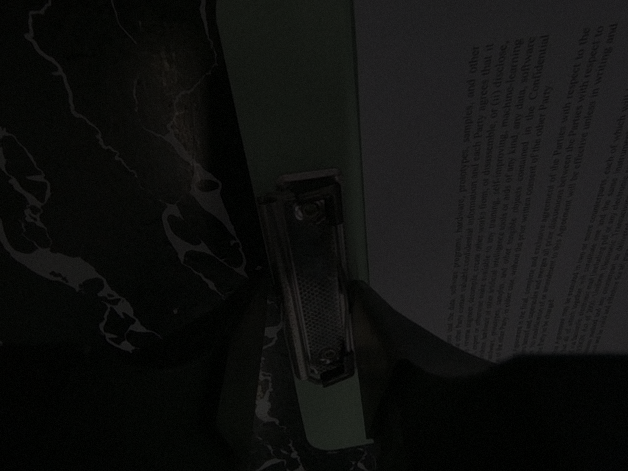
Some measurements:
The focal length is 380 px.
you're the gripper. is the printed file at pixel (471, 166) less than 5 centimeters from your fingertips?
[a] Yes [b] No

b

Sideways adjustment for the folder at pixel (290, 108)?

0.6 centimeters left.

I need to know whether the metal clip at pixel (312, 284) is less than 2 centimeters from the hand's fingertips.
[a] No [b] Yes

b

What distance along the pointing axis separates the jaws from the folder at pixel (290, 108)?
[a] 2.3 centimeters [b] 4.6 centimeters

a

